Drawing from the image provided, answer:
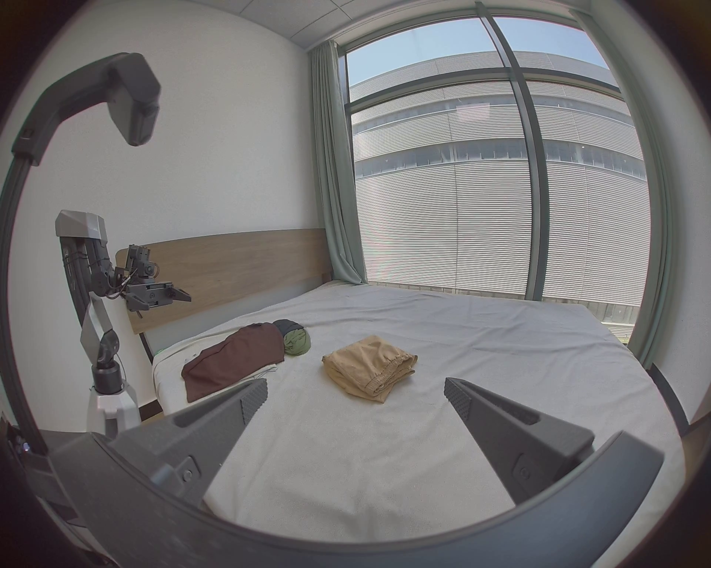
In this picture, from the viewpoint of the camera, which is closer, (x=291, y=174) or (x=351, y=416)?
(x=351, y=416)

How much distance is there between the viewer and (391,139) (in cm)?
131.2

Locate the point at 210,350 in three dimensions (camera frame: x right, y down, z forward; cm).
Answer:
(-53.9, 24.5, 59.8)

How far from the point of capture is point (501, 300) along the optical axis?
1.019 m

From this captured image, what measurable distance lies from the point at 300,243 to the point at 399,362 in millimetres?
1208

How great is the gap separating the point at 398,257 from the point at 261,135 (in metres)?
1.410

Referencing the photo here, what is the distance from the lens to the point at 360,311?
1033 millimetres

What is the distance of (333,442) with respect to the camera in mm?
341

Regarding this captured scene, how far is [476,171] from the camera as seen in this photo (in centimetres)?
108.2

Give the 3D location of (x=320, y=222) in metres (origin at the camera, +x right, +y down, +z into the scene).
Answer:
(-0.304, -0.562, 1.652)

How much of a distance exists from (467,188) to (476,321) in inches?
37.20

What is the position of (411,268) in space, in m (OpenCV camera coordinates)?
(0.452, -0.133, 1.478)

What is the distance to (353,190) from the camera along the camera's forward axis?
144.1 centimetres

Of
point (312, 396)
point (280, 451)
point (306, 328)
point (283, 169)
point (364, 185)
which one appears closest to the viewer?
point (280, 451)

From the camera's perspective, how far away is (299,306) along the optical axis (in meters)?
1.143

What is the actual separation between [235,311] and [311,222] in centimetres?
94.8

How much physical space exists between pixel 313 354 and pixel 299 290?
2.808 ft

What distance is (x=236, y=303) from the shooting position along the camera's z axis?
1.045 metres

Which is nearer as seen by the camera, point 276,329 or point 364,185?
point 276,329

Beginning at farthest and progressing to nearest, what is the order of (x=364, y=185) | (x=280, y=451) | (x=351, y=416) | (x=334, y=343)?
(x=364, y=185) > (x=334, y=343) > (x=351, y=416) > (x=280, y=451)

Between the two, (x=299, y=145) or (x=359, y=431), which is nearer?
(x=359, y=431)

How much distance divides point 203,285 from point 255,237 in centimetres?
44.2

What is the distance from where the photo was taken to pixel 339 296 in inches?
51.66
